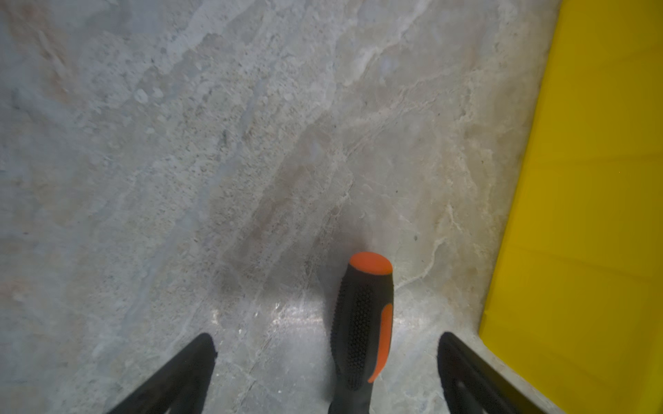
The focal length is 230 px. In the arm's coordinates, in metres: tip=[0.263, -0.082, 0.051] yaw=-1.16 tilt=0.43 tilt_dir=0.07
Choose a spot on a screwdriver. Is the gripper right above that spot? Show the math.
Screwdriver: pixel (360, 323)
Where the gripper would land: (313, 298)
Offset right in the image ≈ 0.020 m
Offset up in the image ≈ -0.003 m
Image right, in the arm's axes = (cos(yaw), sin(yaw)) = (cos(-1.16), sin(-1.16)) = (0.399, -0.917)
Image up, in the arm's axes = (-sin(yaw), cos(yaw)) = (0.917, 0.399)
Move = offset right * image right + offset up * image up = 0.020 * (0.399, -0.917) + (-0.003) * (0.917, 0.399) = (0.005, -0.020) m
New position = tip + move = (0.263, -0.082) + (0.005, -0.020) = (0.268, -0.102) m
Distance to move = sqrt(0.005^2 + (-0.020)^2) = 0.021 m
Lined up (within 0.02 m)? 0.021 >= 0.02, so no
